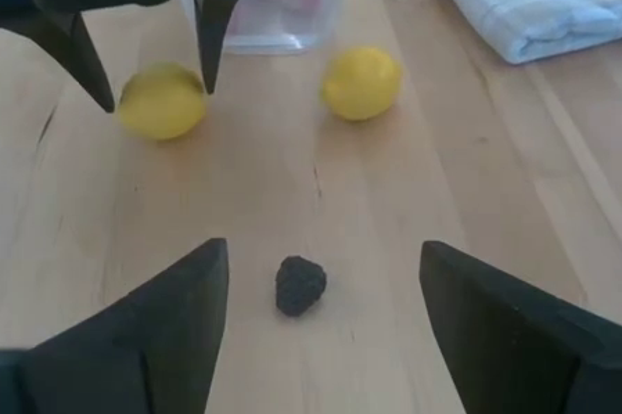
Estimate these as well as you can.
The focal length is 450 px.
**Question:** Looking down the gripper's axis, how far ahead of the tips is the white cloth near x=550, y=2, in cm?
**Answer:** 23.0 centimeters

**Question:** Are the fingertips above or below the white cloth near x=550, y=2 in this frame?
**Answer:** below

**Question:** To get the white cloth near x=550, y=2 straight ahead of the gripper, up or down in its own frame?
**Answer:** up

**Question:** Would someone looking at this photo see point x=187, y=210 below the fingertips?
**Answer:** no

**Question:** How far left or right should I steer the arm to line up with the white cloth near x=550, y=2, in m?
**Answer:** right by 0.169 meters

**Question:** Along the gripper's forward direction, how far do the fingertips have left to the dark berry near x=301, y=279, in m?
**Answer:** 0.086 meters

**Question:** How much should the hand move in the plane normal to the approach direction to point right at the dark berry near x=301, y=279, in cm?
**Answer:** left by 0.1 centimeters / down by 5.2 centimeters

